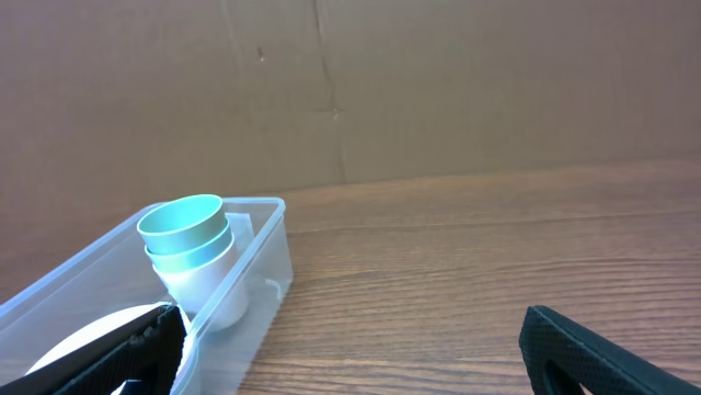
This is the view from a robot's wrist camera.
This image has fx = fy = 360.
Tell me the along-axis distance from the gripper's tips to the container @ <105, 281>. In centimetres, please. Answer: 21.8 centimetres
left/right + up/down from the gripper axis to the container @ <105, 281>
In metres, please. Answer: 0.249 metres to the left, 0.158 metres down
